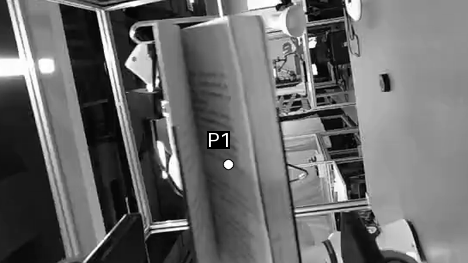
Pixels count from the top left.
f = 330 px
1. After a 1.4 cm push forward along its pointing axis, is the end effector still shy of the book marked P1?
yes
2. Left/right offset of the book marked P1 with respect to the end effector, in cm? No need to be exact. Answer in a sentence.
The arm's lateral step to align the jaws with the book marked P1 is 1 cm to the left.
